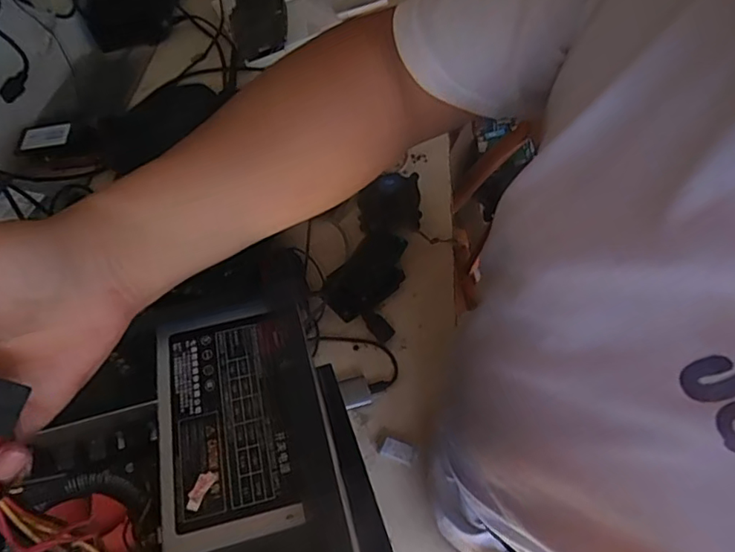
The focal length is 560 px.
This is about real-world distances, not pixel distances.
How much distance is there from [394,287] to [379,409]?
0.17 metres

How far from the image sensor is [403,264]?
2.491ft

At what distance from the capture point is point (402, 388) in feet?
2.20

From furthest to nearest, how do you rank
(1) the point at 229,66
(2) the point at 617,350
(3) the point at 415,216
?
(1) the point at 229,66
(3) the point at 415,216
(2) the point at 617,350

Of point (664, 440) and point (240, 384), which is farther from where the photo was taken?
point (240, 384)

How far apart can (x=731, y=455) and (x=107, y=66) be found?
114.4cm

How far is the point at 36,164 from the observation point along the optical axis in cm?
89.7

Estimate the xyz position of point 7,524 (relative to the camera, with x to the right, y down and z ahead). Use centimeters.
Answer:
(-13.3, 9.2, 20.5)

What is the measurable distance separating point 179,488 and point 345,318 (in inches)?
17.57

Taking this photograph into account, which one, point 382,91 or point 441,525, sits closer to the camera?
point 382,91

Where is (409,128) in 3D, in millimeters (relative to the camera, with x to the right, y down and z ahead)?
(27, -95, 359)

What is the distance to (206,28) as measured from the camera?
3.689ft

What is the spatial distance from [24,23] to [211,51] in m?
0.32

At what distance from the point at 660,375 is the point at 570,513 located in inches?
4.48

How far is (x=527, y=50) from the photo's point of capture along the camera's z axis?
0.945 ft

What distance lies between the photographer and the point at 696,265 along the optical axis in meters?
0.22

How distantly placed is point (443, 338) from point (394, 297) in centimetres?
8.6

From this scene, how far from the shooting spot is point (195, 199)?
28.2 centimetres

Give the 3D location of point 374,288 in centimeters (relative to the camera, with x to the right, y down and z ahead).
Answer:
(0.9, 1.6, 73.9)

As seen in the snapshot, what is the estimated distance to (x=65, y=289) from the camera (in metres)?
0.23

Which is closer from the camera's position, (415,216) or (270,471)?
(270,471)

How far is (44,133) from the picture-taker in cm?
90.7

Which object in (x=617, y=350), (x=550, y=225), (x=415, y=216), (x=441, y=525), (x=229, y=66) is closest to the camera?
(x=617, y=350)
